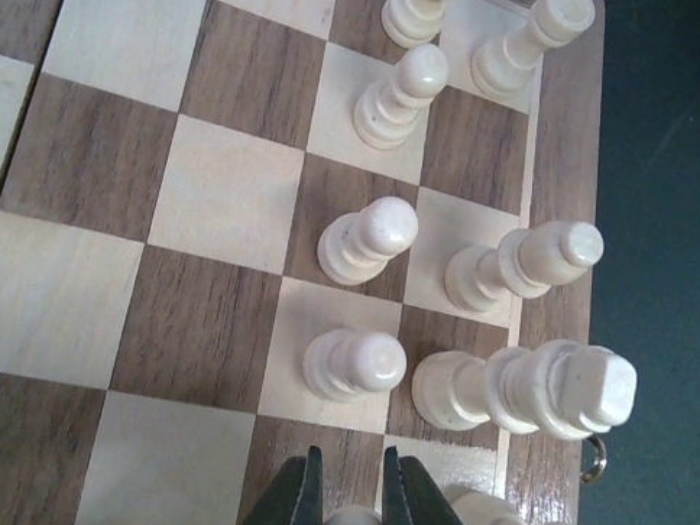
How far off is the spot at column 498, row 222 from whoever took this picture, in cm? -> Somewhere near 14.9 centimetres.
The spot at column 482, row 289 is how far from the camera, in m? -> 0.130 metres or so.
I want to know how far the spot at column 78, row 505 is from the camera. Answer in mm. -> About 103 millimetres from the camera.
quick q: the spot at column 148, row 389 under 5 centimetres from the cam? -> nope
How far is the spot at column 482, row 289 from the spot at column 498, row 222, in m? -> They're about 0.027 metres apart.
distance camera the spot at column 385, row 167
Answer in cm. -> It's about 14.1 centimetres away.
